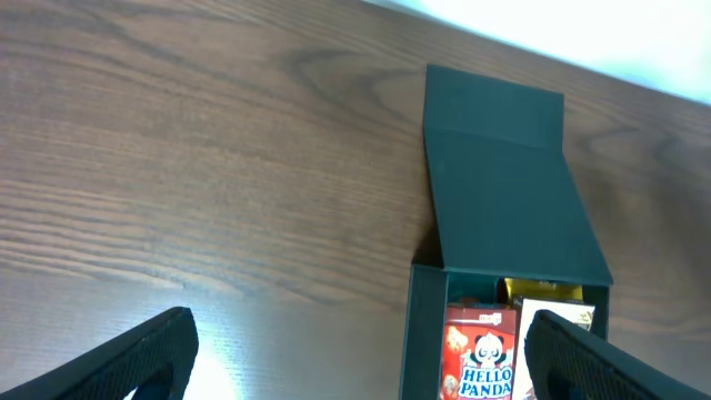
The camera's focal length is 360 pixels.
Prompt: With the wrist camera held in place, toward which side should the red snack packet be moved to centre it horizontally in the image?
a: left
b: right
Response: a

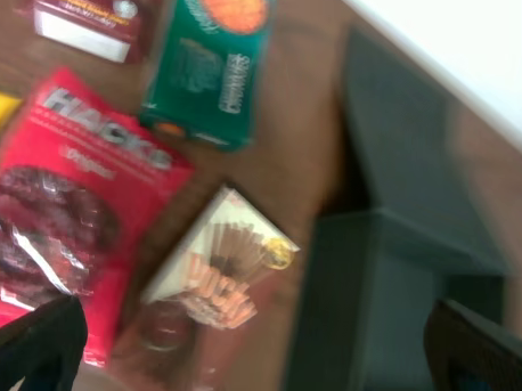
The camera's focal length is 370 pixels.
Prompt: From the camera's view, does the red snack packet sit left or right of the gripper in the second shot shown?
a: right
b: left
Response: b

